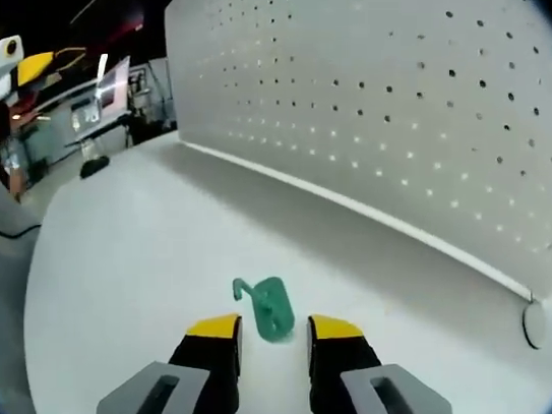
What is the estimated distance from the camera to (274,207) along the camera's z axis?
231 millimetres

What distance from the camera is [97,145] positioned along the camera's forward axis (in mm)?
810

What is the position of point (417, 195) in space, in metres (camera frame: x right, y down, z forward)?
(0.125, -0.011, 0.162)

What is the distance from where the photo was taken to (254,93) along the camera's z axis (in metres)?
0.247

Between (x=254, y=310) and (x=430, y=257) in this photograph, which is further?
(x=430, y=257)

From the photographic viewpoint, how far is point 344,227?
196 millimetres

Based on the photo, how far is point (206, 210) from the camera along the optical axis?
233 millimetres

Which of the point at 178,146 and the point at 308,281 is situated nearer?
the point at 308,281

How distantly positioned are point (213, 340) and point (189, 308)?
6.6 centimetres

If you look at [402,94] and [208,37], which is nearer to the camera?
[402,94]

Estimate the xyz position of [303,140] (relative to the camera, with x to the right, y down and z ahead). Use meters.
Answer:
(0.030, -0.073, 0.230)

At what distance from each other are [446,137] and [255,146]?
0.778ft

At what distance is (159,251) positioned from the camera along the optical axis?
0.178m

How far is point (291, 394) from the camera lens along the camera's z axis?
0.268 ft

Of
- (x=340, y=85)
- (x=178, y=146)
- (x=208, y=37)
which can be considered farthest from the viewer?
(x=178, y=146)

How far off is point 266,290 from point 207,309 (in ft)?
0.143

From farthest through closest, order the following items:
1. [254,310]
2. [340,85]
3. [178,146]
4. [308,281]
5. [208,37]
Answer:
[178,146] → [208,37] → [340,85] → [308,281] → [254,310]

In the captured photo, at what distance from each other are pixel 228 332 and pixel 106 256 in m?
0.181

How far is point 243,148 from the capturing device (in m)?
0.316

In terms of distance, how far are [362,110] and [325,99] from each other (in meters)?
0.039

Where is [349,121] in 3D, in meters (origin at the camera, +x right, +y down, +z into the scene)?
(0.068, -0.080, 0.181)

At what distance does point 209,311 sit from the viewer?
0.422 ft

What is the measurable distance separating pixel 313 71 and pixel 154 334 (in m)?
0.258
